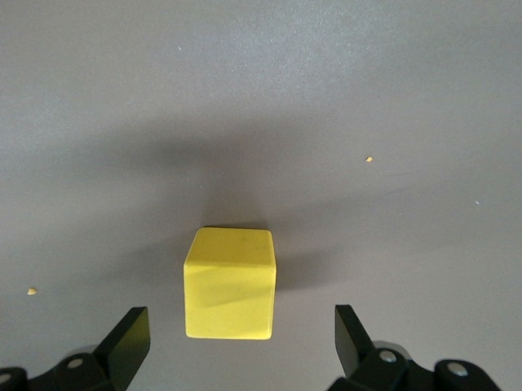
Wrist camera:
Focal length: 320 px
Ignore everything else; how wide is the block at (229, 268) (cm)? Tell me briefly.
Looks like 5.1 cm.

